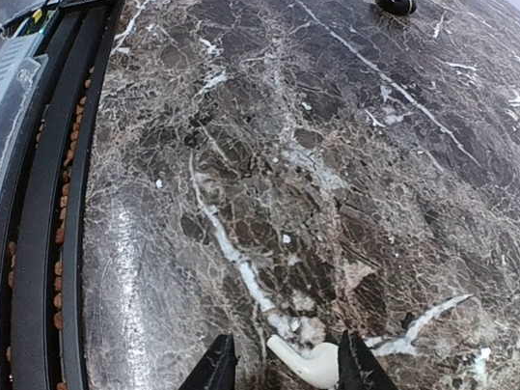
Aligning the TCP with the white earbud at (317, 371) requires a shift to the right.
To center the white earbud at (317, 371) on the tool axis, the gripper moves 12 mm right and 30 mm down.
